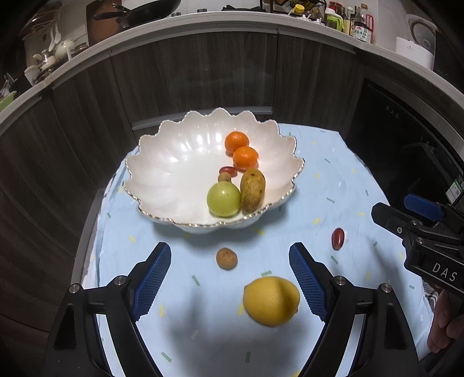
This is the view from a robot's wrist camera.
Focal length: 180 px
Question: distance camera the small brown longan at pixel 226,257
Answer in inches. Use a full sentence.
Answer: The distance from the camera to the small brown longan at pixel 226,257 is 8.0 inches.

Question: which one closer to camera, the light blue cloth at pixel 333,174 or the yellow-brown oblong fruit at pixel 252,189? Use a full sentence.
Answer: Weighing the light blue cloth at pixel 333,174 against the yellow-brown oblong fruit at pixel 252,189 for camera distance, the nearer is the yellow-brown oblong fruit.

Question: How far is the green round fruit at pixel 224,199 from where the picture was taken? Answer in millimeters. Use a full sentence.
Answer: The depth of the green round fruit at pixel 224,199 is 230 millimeters.

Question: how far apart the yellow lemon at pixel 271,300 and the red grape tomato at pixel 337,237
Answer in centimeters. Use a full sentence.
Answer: A string stretched from the yellow lemon at pixel 271,300 to the red grape tomato at pixel 337,237 would measure 14.2 centimeters.

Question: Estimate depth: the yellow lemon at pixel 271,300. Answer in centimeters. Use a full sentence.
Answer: The range from the camera to the yellow lemon at pixel 271,300 is 14.6 centimeters.

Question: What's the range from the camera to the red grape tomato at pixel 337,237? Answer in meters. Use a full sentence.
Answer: The depth of the red grape tomato at pixel 337,237 is 0.219 meters.

